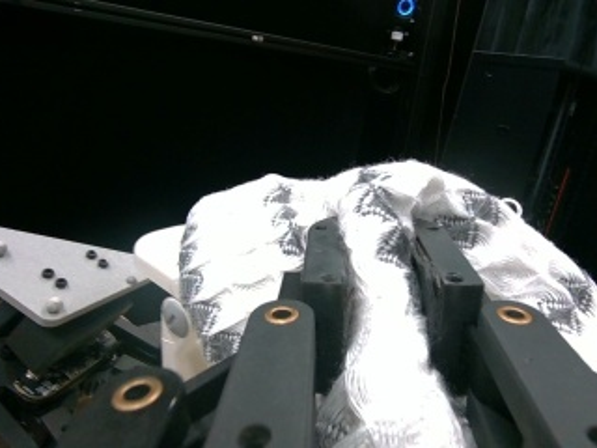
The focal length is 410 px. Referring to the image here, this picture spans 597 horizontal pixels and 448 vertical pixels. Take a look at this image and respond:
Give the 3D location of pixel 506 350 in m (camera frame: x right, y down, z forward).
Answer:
(0.031, 0.019, 0.058)

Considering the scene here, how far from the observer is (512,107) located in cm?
156.2

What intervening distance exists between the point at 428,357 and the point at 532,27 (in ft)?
8.68

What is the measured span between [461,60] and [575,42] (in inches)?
36.41

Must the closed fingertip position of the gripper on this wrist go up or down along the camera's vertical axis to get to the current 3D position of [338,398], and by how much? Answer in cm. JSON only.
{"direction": "down", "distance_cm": 2.5}

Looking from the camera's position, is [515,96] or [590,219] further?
[590,219]

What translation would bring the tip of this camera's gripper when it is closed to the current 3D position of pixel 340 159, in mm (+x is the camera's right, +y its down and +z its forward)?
(152, -266, 1519)

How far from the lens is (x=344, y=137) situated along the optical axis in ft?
5.24

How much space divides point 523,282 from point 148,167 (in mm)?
1216

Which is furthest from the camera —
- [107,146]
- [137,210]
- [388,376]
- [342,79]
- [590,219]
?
[590,219]

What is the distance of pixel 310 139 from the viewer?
149.8 centimetres

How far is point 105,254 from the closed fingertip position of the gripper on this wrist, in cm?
14.2

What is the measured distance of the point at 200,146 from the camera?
126.3 cm

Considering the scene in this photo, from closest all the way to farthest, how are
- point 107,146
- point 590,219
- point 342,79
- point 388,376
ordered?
point 388,376 → point 107,146 → point 342,79 → point 590,219

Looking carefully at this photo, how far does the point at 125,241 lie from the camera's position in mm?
1244

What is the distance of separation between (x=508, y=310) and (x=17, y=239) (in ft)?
0.63

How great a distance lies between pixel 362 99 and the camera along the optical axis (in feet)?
5.17

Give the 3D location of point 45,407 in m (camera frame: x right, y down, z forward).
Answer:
(-0.111, 0.081, 0.190)

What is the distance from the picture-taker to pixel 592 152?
5.936 ft

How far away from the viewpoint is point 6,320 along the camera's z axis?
17.6 centimetres

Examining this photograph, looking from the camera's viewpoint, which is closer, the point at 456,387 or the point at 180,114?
the point at 456,387

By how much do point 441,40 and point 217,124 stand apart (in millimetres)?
917

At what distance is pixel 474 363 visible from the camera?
7.0 centimetres

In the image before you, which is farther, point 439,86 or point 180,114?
point 439,86

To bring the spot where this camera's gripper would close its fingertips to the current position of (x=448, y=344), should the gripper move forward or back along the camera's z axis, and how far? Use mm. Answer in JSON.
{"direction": "back", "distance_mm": 38}

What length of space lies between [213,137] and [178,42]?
280 mm

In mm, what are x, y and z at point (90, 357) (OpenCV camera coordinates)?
(-102, 66, 210)
